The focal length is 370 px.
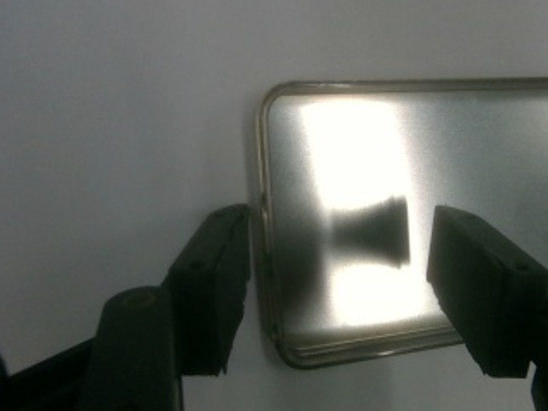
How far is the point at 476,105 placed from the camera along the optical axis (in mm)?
114

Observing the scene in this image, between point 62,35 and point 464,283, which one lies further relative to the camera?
point 62,35

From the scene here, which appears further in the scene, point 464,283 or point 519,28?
point 519,28

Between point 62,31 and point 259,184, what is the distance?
0.063m

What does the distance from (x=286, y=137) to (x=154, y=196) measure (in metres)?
0.041

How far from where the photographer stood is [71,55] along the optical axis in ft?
0.328

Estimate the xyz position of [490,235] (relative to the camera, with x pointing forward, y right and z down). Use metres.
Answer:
(0.075, 0.046, 0.006)

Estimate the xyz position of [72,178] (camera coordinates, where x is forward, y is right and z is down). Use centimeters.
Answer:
(10.4, -5.3, -0.7)

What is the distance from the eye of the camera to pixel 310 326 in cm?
11.6

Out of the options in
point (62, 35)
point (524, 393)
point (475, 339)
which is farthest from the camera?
point (524, 393)

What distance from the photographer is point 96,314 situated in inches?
4.29

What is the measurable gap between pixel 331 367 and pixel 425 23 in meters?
0.112

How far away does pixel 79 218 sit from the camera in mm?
105

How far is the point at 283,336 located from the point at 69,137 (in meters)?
0.083

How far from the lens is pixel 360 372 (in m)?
0.121

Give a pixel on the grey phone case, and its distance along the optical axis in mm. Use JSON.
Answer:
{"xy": [456, 187], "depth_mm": 117}

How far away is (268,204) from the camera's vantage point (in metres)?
0.110

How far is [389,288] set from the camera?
0.387 ft
